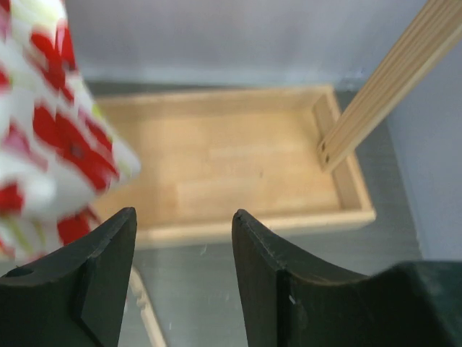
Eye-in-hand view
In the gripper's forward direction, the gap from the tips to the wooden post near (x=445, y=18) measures 7.8 inches.
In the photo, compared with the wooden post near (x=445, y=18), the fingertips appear lower.
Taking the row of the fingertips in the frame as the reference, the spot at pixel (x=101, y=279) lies below it.
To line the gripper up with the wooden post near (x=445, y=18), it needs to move 9.0 inches to the right.
